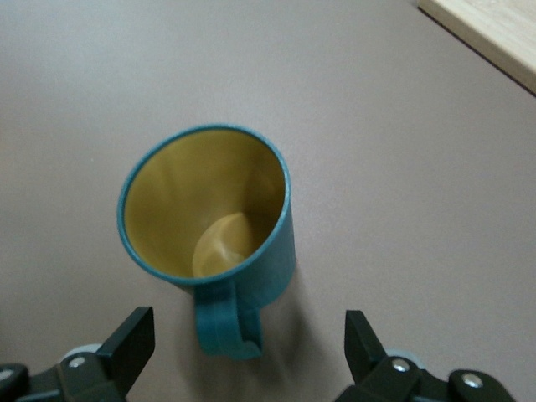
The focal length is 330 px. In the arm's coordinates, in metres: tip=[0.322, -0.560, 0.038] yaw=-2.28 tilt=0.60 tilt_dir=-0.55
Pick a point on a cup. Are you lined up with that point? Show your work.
Cup: at (208, 218)
Spot straight below the gripper: (250, 327)
Offset right in the image ≈ -0.037 m
Offset up in the image ≈ 0.080 m
Image right, in the arm's axes = (cos(yaw), sin(yaw)) = (cos(-2.28), sin(-2.28)) = (-0.651, -0.759)
Image up, in the arm's axes = (-sin(yaw), cos(yaw)) = (0.759, -0.651)
Move = offset right * image right + offset up * image up = -0.037 * (-0.651, -0.759) + 0.080 * (0.759, -0.651) = (0.085, -0.024) m
Goal = tip + move = (0.322, -0.560) + (0.085, -0.024) = (0.407, -0.584) m
Distance to move = sqrt(0.085^2 + (-0.024)^2) = 0.088 m
Lined up (within 0.02 m)? 0.088 >= 0.02, so no
